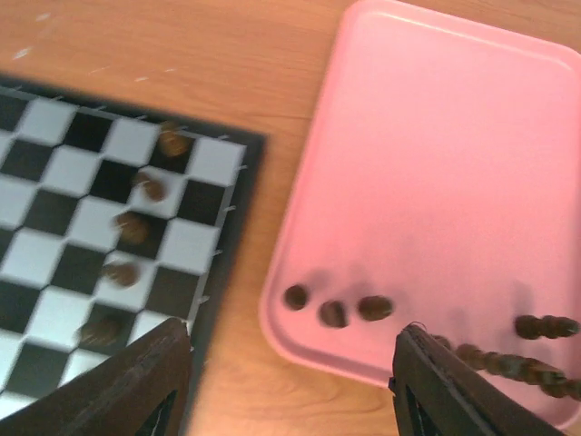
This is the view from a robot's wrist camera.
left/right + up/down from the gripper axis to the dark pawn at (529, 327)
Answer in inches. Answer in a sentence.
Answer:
To center the dark pawn at (529, 327) on the tool axis, the gripper moves 6.3 inches to the right and 3.9 inches down.
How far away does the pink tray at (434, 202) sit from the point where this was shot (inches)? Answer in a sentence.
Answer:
I'd estimate 10.8 inches.
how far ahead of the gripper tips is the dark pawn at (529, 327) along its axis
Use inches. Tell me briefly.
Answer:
The dark pawn at (529, 327): 4.5 inches.
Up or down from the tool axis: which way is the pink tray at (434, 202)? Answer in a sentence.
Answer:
For pointing at the pink tray at (434, 202), the required vertical shift in the gripper's own frame is down.
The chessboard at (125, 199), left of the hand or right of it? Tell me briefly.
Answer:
Left, that's it.
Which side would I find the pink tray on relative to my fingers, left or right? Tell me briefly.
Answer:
Right, I think.
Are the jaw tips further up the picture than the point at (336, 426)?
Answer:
Yes.
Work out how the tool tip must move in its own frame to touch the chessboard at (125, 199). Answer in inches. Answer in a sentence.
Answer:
Move the gripper 4.6 inches to the left, 0.9 inches down and 6.0 inches forward.
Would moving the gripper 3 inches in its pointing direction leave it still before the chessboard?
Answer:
Yes
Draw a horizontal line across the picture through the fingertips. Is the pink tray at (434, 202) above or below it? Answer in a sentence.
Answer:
In the picture, the pink tray at (434, 202) is above the fingertips.
